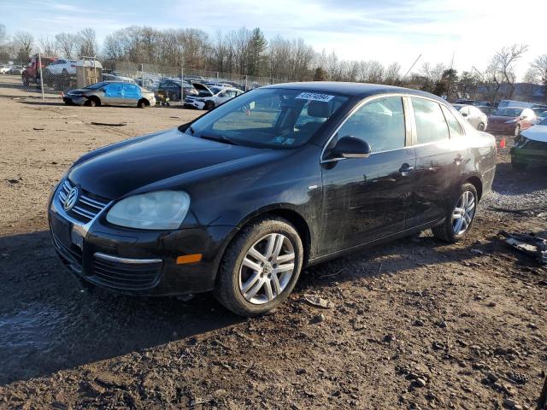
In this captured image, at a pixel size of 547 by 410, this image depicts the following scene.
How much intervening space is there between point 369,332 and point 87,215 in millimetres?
2135

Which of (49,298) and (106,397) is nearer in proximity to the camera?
(106,397)

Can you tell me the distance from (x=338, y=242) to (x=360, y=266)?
2.57ft

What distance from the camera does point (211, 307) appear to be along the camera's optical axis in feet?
11.1

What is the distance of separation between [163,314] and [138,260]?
632 millimetres

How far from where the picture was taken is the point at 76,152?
9.07 metres

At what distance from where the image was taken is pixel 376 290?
3.86 meters

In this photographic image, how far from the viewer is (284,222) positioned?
128 inches

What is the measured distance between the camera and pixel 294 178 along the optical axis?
3279mm

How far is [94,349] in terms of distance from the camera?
279 centimetres

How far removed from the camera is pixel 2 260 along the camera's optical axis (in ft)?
12.8

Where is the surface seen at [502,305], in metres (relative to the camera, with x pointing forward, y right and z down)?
(3.78, 1.95, 0.86)

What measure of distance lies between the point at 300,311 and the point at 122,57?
82945 mm

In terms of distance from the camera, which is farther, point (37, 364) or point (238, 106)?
point (238, 106)

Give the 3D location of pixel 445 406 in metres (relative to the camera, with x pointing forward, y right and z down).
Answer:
(2.50, 0.97, 1.14)

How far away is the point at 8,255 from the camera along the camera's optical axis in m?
3.98

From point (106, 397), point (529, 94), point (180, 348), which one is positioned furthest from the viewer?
point (529, 94)

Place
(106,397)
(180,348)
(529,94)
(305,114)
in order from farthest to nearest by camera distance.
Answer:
(529,94) > (305,114) > (180,348) > (106,397)

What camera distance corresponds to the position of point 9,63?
104ft

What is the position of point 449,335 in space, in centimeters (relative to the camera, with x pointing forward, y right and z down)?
(325, 129, 96)

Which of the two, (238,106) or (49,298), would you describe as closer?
(49,298)

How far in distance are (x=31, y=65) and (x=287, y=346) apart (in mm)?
34663

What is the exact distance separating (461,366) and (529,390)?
0.39 m
